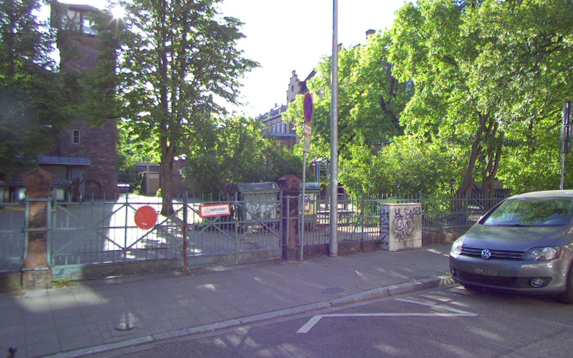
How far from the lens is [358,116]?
127 feet

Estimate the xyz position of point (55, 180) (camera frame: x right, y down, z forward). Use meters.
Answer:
(-12.71, 0.08, 22.73)

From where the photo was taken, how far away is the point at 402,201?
11.8m

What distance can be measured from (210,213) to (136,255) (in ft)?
6.52

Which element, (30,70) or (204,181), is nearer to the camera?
(204,181)

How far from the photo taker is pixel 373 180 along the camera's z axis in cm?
1368

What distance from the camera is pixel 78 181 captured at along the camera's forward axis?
27.0 metres

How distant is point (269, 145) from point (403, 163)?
4.66 metres

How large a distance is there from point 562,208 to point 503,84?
4237mm

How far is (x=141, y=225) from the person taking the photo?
6762 millimetres

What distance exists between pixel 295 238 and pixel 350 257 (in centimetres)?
119

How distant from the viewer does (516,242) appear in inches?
227

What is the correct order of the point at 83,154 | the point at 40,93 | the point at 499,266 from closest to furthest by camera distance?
the point at 499,266 → the point at 40,93 → the point at 83,154

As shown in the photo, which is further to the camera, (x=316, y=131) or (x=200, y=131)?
(x=316, y=131)

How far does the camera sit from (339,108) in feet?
125

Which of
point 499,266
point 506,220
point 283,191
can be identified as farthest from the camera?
point 283,191

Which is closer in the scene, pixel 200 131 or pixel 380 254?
pixel 380 254

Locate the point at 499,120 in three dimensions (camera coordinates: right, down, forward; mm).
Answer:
(5648, -1485, 11035)

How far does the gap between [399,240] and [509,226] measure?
368 centimetres

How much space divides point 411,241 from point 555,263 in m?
4.50

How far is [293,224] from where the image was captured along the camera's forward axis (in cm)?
837

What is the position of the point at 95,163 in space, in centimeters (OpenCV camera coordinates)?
(-1547, -117, 3346)

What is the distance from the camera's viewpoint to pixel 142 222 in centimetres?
675
